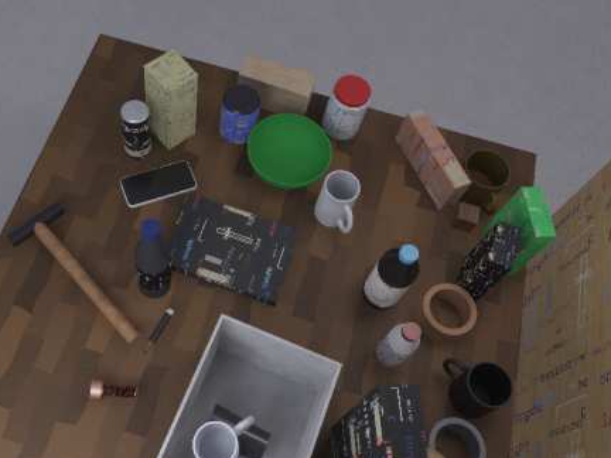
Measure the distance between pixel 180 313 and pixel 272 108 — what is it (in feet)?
1.602

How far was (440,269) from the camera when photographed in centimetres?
135.9

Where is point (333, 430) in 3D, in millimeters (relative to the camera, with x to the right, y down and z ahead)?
(45, 339, 1172)

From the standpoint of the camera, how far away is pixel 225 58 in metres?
2.337

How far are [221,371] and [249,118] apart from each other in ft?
1.591

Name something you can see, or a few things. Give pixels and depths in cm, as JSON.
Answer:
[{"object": "mug", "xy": [334, 208], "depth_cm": 129.4}, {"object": "phone", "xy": [157, 184], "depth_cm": 132.8}, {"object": "hammer", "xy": [72, 267], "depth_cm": 120.4}, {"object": "jar", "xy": [347, 106], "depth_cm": 135.7}]

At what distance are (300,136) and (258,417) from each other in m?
0.572

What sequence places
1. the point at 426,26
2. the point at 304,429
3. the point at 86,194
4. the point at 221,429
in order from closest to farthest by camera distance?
the point at 221,429
the point at 304,429
the point at 86,194
the point at 426,26

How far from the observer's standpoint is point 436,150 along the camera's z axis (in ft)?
4.504

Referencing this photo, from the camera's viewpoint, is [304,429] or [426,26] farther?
[426,26]

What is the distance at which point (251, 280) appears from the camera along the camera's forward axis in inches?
49.43

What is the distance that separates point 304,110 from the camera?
56.22 inches

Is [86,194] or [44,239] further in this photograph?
[86,194]

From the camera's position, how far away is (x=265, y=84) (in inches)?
54.67

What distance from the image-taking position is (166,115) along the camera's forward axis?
1.279 meters

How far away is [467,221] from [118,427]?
2.474ft

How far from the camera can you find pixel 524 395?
1.591m

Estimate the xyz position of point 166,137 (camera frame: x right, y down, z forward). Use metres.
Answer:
(-0.277, -0.182, 1.348)
